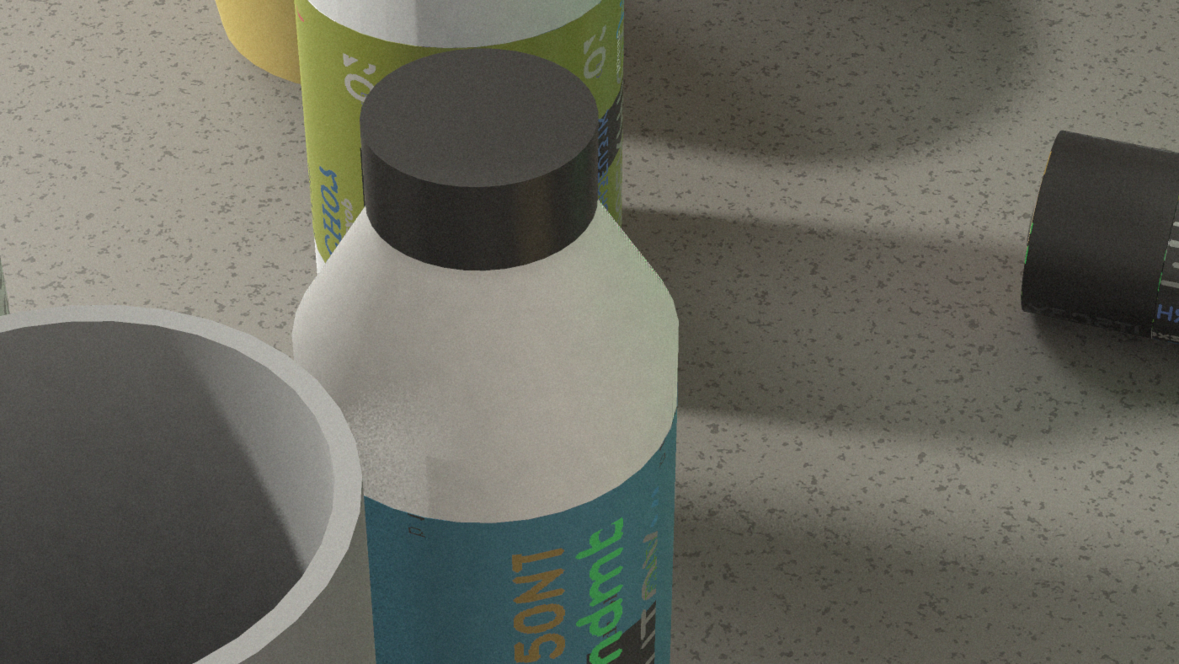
Measure how far the spot at pixel (x=384, y=183) and the bottle seen at (x=500, y=375) are from each other. Roughly is fine.
=> Approximately 3 centimetres.
How far is the bottle seen at (x=500, y=375) from where the picture was taken? Roughly is fine.
=> Somewhere near 34 centimetres.
In this picture, how far from the camera is the spot at pixel (x=491, y=606)? Roughly is fine.
=> Looks like 36 centimetres.
